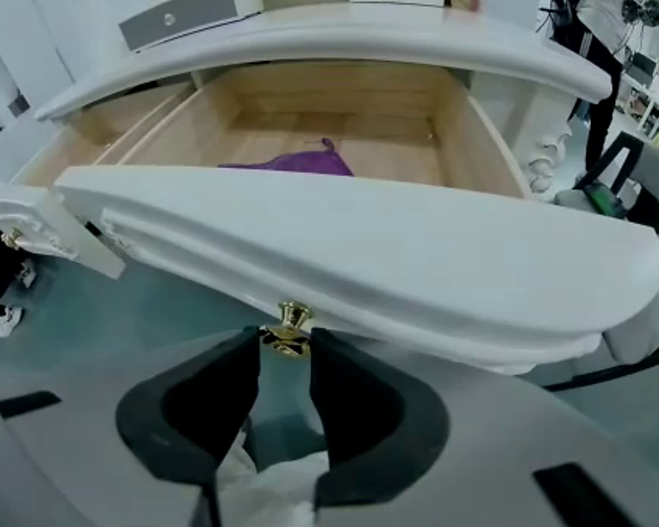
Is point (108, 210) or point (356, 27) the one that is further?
point (356, 27)

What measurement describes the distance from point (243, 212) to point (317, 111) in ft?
0.889

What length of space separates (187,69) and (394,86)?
0.255m

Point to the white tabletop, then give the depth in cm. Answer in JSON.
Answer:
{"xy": [404, 31], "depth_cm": 13.0}

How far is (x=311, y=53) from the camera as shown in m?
0.158

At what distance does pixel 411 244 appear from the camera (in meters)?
0.095

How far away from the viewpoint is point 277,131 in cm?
28.0

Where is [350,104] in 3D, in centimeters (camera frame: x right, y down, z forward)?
(3.6, -21.1, 27.3)

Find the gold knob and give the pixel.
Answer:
[288, 324]

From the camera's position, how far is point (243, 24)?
20.4cm

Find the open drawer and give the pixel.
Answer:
[437, 257]

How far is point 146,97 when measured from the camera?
0.252 meters

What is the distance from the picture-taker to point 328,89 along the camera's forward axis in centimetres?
25.5

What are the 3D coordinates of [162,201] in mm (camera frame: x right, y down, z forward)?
(-87, -30, 100)

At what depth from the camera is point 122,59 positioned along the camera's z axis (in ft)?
0.741

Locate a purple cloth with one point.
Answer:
[288, 165]

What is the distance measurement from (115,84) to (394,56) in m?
0.363

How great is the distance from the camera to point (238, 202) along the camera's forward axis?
9.9 centimetres

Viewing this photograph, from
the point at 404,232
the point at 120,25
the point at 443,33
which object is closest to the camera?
the point at 404,232

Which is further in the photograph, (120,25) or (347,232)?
(120,25)

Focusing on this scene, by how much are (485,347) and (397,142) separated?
0.249 meters
